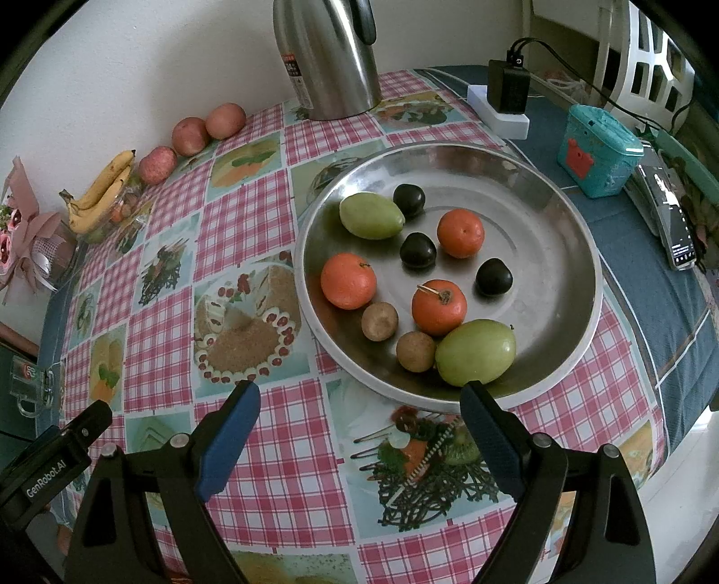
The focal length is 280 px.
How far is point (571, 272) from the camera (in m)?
0.17
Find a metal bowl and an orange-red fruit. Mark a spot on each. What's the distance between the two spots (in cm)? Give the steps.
Metal bowl: pixel (535, 230), depth ≈ 19.9 cm
Orange-red fruit: pixel (348, 280), depth ≈ 18.3 cm
Gap across the image ≈ 17.0 cm
Depth gap = 19.9 - 18.3 = 1.6 cm
Straight-line distance = √(gap across the image² + depth gap²) = √(17.0² + 1.6²) = 17.1 cm
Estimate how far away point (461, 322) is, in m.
0.17
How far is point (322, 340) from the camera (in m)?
0.17
